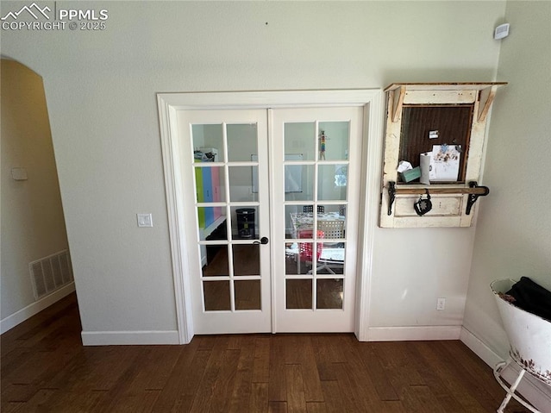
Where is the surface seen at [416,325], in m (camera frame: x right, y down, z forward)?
(1.28, 1.08, 2.16)

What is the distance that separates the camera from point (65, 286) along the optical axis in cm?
298

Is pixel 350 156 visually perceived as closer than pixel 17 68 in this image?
Yes

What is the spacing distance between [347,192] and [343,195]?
4 cm

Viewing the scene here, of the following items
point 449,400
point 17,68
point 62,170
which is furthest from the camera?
point 17,68

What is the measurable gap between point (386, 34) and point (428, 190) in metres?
1.20

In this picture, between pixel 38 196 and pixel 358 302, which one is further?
pixel 38 196

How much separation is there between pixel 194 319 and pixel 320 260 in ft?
4.28

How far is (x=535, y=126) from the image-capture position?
1558 mm

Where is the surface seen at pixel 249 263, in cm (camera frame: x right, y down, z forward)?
(-24, 52, 219)

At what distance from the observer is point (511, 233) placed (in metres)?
1.72

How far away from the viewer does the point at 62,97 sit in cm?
184

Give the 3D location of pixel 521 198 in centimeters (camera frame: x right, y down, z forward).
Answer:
(170, -5, 165)

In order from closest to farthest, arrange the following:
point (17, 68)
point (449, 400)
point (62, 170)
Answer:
point (449, 400), point (62, 170), point (17, 68)

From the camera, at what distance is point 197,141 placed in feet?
6.61

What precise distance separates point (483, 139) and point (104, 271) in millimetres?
3277

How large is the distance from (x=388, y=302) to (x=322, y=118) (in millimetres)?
1703

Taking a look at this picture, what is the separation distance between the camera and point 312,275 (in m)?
2.18

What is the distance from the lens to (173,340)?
2168mm

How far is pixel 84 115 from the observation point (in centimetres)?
186

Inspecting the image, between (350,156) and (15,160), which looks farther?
(15,160)

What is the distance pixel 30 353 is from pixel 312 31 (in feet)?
11.6

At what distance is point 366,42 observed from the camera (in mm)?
1768
